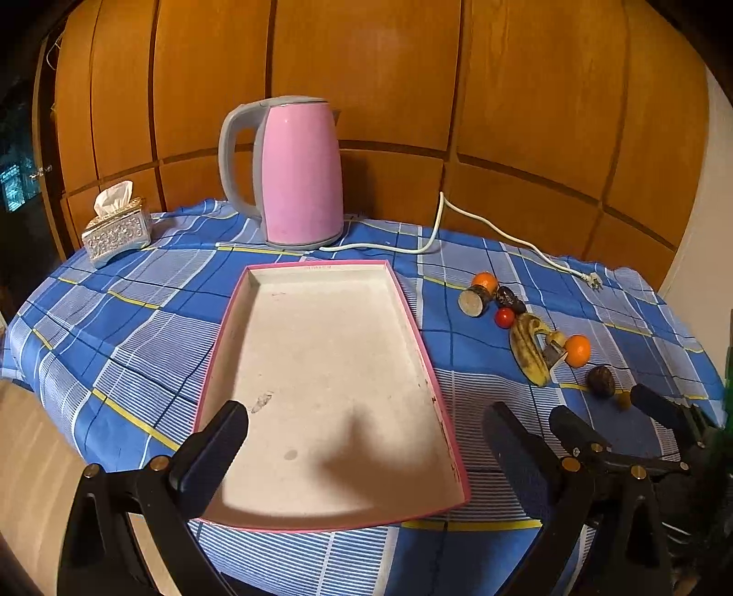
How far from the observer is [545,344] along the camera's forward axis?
31.7 cm

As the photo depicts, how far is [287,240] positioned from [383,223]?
0.697ft

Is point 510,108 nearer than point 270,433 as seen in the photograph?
No

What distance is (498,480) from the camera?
0.18 meters

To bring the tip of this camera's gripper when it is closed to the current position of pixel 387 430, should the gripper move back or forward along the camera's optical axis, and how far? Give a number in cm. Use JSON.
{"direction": "forward", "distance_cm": 8.4}

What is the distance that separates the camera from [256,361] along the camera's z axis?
260 mm

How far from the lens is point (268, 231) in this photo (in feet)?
1.37

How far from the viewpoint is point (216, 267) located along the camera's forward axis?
0.40 meters

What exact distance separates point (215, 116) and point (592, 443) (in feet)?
2.61

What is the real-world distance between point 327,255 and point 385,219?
0.22m

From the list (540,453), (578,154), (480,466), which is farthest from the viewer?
(578,154)

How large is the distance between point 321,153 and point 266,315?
0.24 m

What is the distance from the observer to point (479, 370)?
10.71 inches

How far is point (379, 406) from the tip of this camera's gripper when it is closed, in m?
0.11

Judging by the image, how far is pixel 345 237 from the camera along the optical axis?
0.47m

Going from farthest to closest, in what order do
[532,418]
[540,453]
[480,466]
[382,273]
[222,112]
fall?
[222,112] > [382,273] > [532,418] > [480,466] > [540,453]

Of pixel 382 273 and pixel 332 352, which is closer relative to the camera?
pixel 332 352

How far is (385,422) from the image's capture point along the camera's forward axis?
22.1 cm

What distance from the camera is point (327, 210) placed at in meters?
0.41

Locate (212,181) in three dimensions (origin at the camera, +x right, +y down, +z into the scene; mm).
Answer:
(-388, -351, 581)

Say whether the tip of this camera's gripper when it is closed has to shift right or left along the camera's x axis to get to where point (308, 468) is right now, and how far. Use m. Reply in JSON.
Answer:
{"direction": "left", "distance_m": 0.041}

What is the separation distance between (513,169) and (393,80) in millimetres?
297

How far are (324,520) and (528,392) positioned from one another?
231 millimetres

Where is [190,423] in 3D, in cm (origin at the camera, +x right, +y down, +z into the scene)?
(-15.2, 9.1, 20.1)

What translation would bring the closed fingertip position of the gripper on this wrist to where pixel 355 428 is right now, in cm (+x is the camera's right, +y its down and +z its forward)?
(-0.7, 5.3, 8.5)

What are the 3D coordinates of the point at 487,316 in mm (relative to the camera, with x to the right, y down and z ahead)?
(163, -4, 349)

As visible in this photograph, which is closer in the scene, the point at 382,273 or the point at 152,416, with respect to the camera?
the point at 152,416
